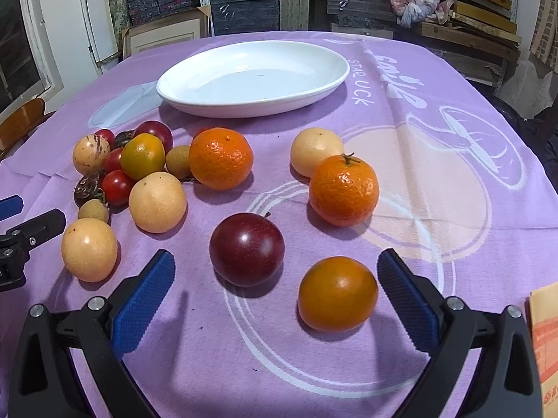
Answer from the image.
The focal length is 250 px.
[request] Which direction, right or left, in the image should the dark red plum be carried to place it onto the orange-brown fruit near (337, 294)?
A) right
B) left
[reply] A)
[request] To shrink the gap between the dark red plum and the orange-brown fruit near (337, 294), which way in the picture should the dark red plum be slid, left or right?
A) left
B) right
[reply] B)
